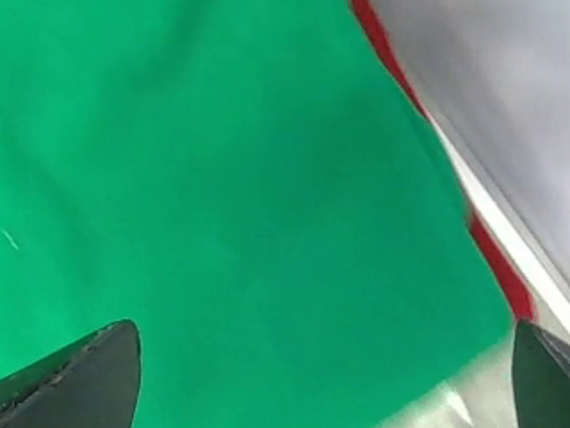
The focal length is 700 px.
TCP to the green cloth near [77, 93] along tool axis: 9 cm
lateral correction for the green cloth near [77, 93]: left: 8 cm
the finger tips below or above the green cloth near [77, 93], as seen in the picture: below
